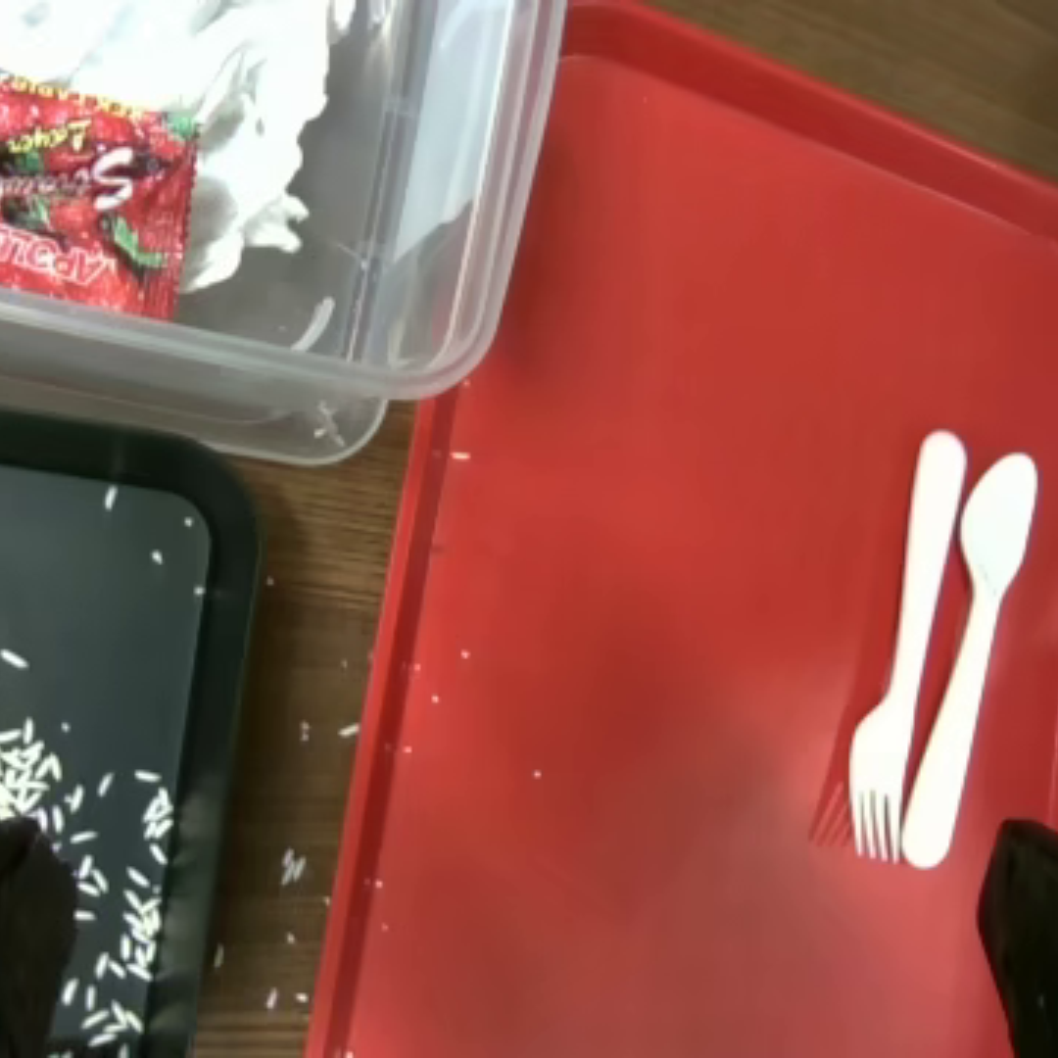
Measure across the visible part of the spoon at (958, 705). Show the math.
Real size ≈ 15.7 cm
Endpoints: (926, 868), (1009, 456)
Size in pixels = √((1009 - 926)² + (868 - 456)²) = 420 px
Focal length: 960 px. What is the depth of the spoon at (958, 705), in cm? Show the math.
Distance from the camera = focal length · real size / size in pixels = 960 · 15.7 / 420 = 35.9 cm
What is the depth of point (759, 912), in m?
0.326
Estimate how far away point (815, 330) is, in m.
0.347
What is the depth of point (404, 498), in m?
0.278
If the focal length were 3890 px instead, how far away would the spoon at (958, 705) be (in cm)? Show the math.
Distance from the camera = focal length · real size / size in pixels = 3890 · 15.7 / 420 = 145.4 cm
